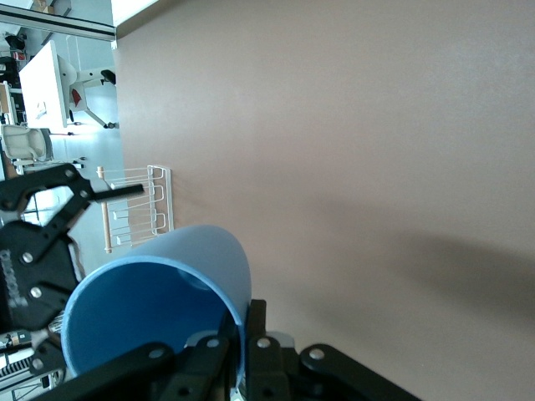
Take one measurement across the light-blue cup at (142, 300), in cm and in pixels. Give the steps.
Physical span ~ 7.7 cm
Opposite edges: (69, 298), (249, 303)
Apparent span = sqrt((249 - 69)**2 + (303 - 298)**2) = 180 px
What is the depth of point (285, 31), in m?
0.538
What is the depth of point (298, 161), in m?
0.562
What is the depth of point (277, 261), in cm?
64.5
